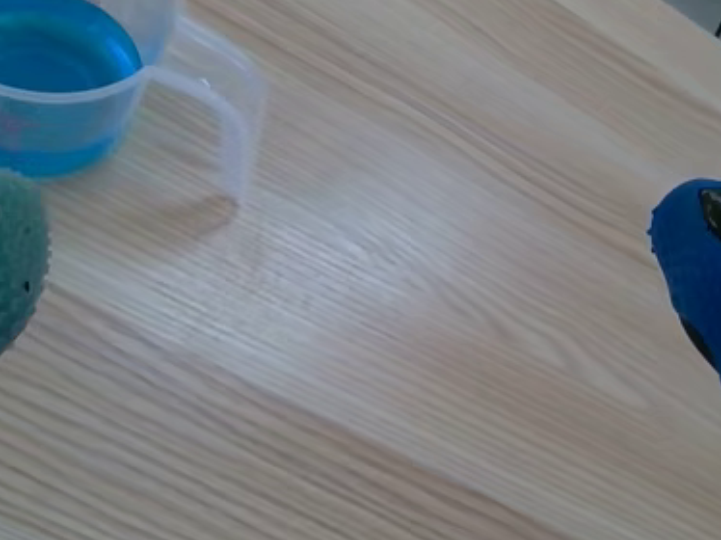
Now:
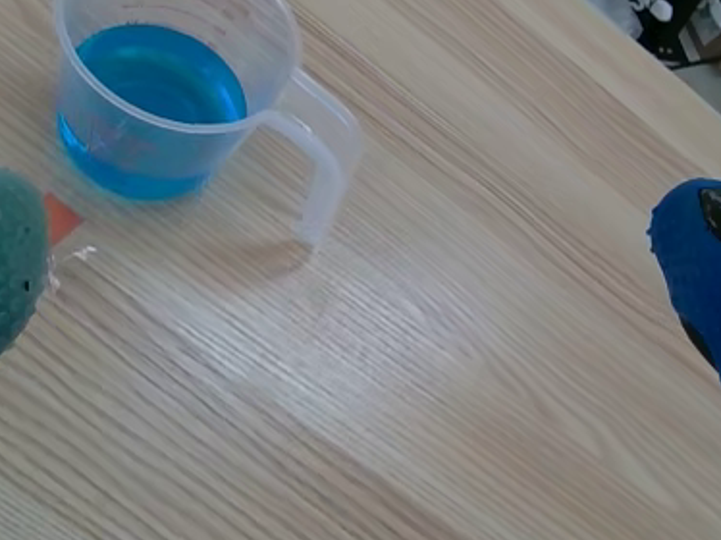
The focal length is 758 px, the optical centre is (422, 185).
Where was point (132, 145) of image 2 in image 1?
[8, 124]
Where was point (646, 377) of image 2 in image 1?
[604, 281]
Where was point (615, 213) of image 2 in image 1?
[559, 118]
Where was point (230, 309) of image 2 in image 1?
[157, 277]
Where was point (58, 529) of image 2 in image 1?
[2, 528]
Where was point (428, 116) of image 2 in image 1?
[349, 44]
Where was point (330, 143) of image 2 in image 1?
[228, 92]
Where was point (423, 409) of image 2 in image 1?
[375, 349]
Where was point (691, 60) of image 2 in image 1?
out of view
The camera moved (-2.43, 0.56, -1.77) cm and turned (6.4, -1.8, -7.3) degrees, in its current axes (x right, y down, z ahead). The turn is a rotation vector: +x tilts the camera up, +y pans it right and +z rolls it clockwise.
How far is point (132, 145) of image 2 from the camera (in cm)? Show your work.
Same point in image 1: (8, 124)
Lens distortion: small
Without the rotation = (8, 124) rotated by (-6.4, 1.8, 7.3) degrees = (46, 159)
Shift in x = 46 − 132 = -86 px
Pixels from centre = 46 − 422 = -376 px
Depth = (focal length × move right − pixels from centre × move ahead) / shift = (758 × (-2.43) − (-376) × (-1.77)) / (-86) = (-1841.94 − 665.52) / (-86) = -2507.46 / (-86) = 29.2 cm
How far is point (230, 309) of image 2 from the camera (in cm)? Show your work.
Same point in image 1: (157, 277)
Lens distortion: small
Without the rotation = (157, 277) rotated by (-6.4, 1.8, 7.3) degrees = (164, 329)
Shift in x = 164 − 230 = -66 px
Pixels from centre = 164 − 422 = -258 px
Depth = (focal length × move right − pixels from centre × move ahead) / shift = (758 × (-2.43) − (-258) × (-1.77)) / (-66) = (-1841.94 − 456.66) / (-66) = -2298.6 / (-66) = 34.8 cm
